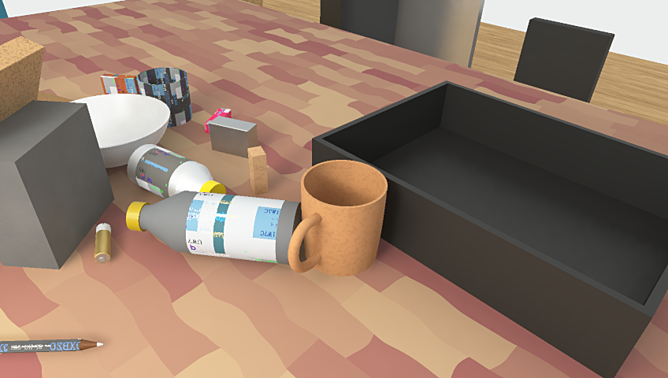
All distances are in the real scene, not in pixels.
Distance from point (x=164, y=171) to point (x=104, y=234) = 92 mm
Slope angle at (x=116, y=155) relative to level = 62°
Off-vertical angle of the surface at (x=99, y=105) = 25°
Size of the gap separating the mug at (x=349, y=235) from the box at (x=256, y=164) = 95 mm
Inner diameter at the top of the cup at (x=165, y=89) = 69 mm
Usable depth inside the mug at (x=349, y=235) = 86 mm
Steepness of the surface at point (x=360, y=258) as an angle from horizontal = 86°
